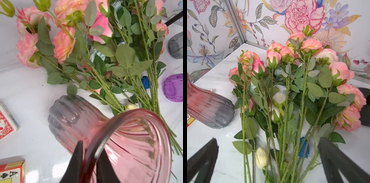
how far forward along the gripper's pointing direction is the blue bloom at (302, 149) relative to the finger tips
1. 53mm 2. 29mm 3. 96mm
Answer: 3. 96mm
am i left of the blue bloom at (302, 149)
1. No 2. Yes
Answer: 2. Yes
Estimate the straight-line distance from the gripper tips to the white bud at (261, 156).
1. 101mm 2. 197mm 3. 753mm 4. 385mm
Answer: 2. 197mm
